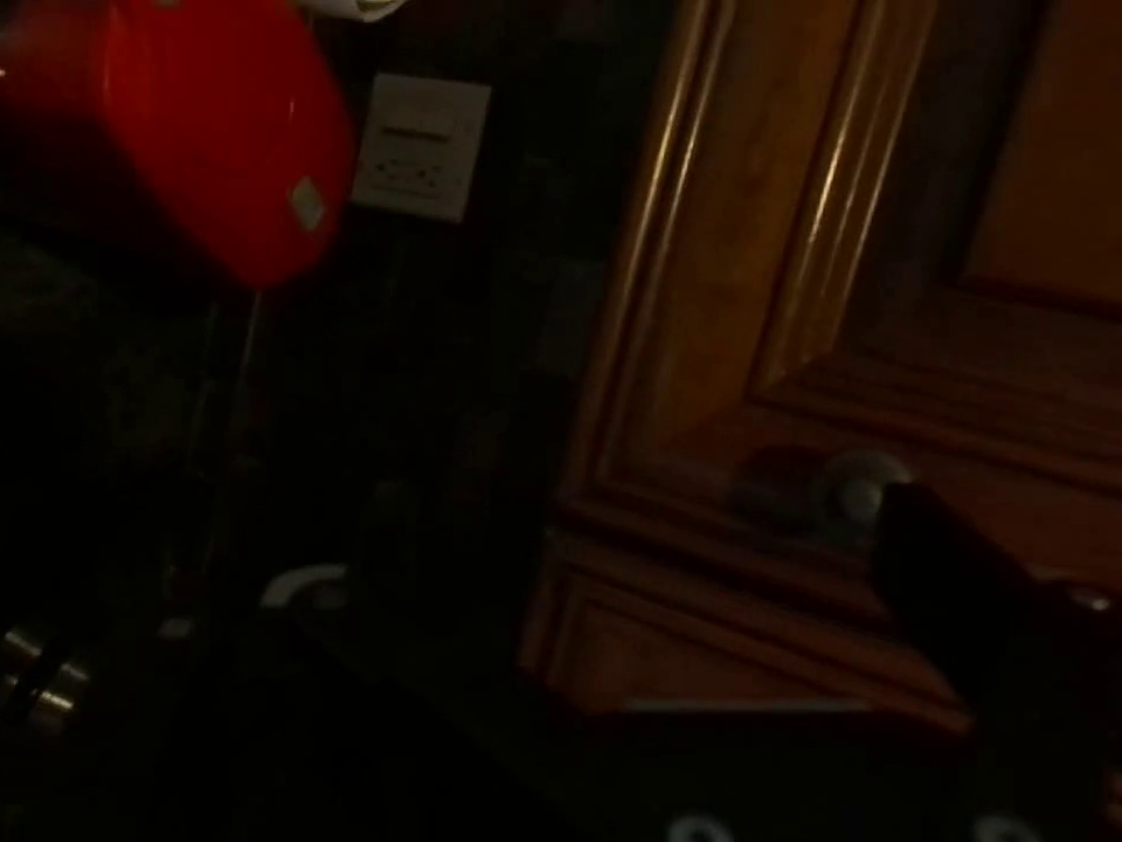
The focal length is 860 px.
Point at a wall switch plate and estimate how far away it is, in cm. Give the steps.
Location: (428, 112)
Endpoints: (407, 212), (434, 79)
Size in pixels = sqrt((434 - 407)^2 + (212 - 79)^2) = 136 px
Physical size ≈ 11.2 cm
Distance = focal length * physical size / size in pixels = 860 * 11.2 / 136 = 70.8 cm
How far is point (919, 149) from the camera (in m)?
0.249
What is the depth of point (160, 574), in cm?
89.1
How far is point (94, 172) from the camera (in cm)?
43.6
